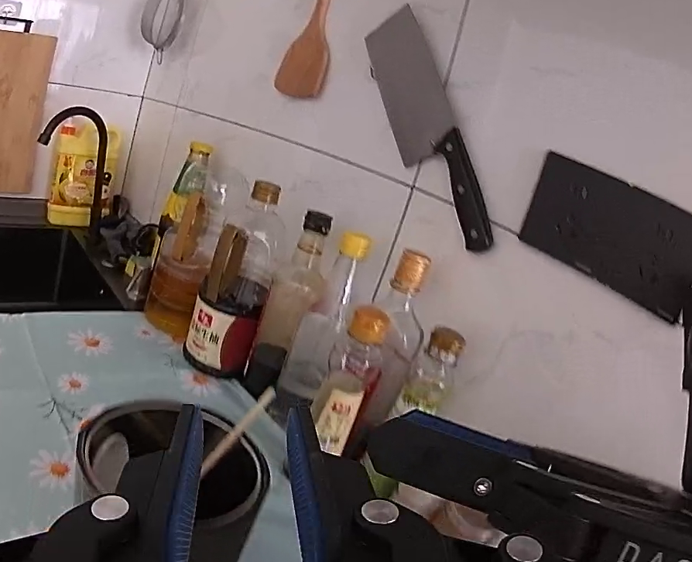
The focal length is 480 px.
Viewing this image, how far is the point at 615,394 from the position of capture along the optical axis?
36.6 cm

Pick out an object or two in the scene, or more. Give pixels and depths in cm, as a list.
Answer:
- dark utensil holder [222,548]: 21.2 cm

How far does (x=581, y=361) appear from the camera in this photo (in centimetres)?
39.1

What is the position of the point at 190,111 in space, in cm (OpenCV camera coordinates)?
(-28.8, -33.1, 84.5)

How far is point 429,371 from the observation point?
44.0 centimetres

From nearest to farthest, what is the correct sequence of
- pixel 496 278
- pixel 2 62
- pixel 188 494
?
pixel 188 494, pixel 496 278, pixel 2 62

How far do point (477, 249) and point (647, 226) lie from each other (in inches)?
6.72

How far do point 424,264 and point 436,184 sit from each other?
0.094 m

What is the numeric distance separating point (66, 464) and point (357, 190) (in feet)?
1.445

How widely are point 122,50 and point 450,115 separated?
2.737 feet

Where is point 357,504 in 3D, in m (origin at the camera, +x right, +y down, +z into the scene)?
(0.004, 0.041, 0.082)

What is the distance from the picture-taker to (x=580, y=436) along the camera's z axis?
38.6cm

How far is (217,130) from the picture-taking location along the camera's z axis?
77.5 cm

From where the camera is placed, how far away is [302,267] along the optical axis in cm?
55.3

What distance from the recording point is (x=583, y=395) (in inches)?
15.25

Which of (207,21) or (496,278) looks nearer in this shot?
(496,278)

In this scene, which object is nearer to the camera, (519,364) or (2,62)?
(519,364)

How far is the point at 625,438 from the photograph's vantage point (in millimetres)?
355
